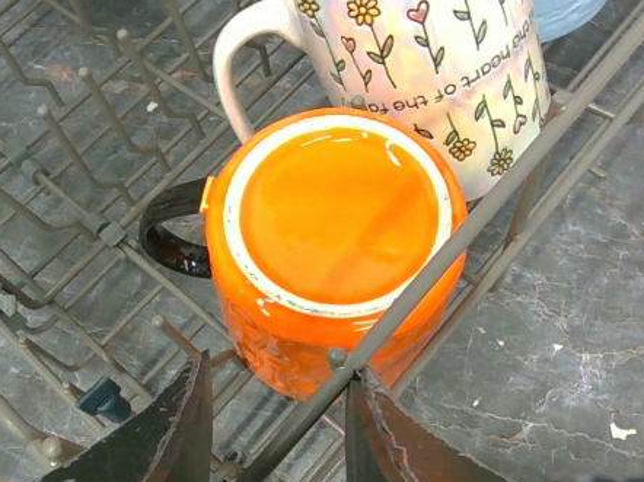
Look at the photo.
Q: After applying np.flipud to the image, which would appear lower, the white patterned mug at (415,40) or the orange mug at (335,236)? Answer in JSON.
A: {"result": "the white patterned mug"}
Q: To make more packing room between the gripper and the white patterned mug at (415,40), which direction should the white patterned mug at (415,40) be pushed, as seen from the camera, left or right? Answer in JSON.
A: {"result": "right"}
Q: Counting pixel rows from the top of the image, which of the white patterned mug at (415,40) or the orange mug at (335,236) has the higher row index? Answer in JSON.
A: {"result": "the orange mug"}
